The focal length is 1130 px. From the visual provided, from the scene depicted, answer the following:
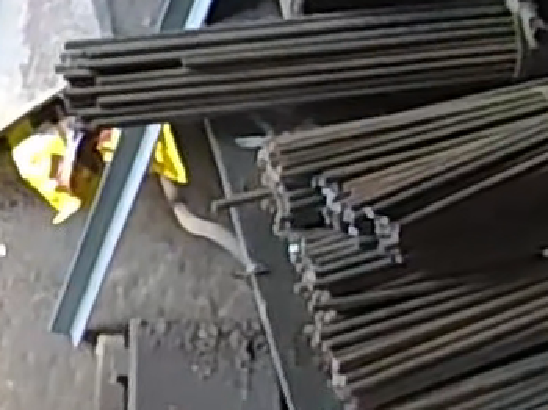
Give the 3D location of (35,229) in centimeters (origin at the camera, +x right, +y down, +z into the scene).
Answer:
(-21.7, 2.2, 101.6)

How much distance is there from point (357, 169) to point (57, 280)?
47.7 cm

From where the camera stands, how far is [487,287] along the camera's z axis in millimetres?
605

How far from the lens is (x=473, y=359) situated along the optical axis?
1.938 feet

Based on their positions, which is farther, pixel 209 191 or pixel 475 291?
pixel 209 191

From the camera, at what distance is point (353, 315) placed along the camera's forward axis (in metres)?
0.584

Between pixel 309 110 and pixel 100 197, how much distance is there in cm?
37.6

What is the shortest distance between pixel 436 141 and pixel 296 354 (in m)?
0.137

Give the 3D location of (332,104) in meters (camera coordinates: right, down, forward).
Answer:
(0.033, -0.057, 0.644)

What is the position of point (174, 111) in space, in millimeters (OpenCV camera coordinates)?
(-54, -51, 617)

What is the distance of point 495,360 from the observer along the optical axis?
59.3 centimetres

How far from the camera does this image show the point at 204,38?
62.1cm

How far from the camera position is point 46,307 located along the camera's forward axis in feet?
3.254

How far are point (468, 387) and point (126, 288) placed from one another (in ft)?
1.619

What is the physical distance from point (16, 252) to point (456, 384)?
540mm

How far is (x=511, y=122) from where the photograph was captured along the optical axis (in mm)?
621

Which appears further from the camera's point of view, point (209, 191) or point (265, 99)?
point (209, 191)

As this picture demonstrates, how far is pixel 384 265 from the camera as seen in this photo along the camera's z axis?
59.2 centimetres

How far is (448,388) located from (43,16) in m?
0.463

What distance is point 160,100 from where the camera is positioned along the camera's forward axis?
2.016ft
